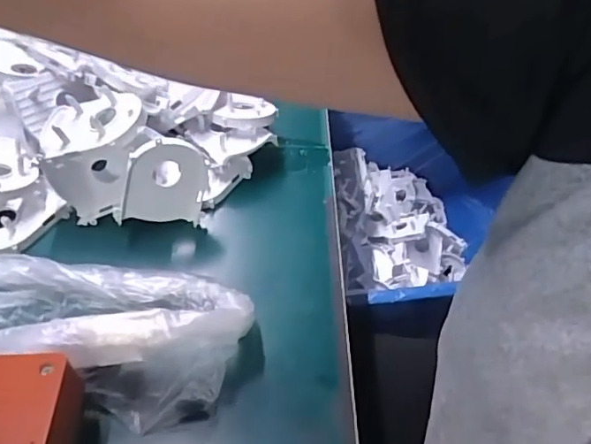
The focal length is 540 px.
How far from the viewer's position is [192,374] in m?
0.37

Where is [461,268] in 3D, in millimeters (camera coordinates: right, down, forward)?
(278, 78, 898)

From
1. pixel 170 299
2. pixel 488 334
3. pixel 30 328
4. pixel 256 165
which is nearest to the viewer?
pixel 488 334

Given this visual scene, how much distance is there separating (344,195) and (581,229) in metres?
0.66

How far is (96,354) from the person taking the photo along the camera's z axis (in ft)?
1.18

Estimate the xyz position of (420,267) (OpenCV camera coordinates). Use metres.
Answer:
(0.202, 0.073, 0.867)

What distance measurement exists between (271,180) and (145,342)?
21.6 cm

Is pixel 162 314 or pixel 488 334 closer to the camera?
pixel 488 334

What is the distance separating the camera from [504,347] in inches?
9.95

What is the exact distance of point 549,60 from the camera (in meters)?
0.20

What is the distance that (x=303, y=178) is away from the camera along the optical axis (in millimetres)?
523

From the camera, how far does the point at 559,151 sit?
21.9 cm

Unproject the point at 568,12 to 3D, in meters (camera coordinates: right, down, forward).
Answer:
(0.098, -0.075, 0.192)

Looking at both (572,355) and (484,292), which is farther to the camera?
(484,292)

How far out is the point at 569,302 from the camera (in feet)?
0.74

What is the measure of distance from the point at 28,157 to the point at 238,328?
253 mm

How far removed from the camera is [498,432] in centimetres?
28.0

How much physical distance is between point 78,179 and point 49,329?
0.15m

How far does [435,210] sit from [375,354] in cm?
46.7

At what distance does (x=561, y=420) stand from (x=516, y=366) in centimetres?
3.0

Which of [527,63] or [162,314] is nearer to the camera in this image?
[527,63]

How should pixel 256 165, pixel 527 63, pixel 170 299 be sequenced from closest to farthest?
pixel 527 63 → pixel 170 299 → pixel 256 165

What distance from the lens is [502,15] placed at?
0.663ft
